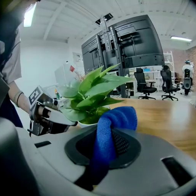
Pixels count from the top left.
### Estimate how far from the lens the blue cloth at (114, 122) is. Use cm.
9.6cm.

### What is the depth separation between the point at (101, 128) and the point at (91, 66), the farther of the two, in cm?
79.5cm.

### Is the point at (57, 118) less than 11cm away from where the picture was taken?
No.

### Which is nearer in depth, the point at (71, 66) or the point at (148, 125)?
The point at (148, 125).

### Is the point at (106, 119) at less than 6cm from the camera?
No.

